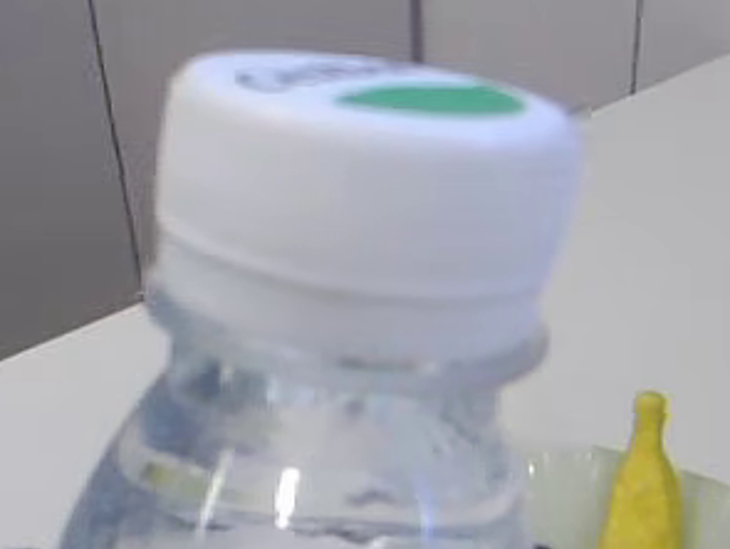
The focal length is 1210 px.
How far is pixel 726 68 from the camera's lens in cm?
122.9

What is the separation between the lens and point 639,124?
1.129m

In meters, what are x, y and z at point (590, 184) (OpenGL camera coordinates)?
(0.186, 0.074, -1.031)

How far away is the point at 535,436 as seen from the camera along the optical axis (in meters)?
0.738

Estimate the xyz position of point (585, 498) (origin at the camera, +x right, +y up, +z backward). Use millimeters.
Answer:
(110, -113, -616)

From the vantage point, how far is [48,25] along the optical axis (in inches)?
54.98

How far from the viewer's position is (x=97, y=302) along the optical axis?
5.214 ft

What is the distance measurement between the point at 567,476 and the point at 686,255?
13.52 inches

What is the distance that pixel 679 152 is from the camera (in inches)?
42.13

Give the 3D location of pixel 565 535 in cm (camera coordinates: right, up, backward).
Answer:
(10.1, -13.2, -61.5)

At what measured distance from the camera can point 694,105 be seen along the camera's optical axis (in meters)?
1.158

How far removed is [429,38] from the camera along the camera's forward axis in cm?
168.4

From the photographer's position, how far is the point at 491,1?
5.088 ft

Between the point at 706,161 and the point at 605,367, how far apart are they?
325mm
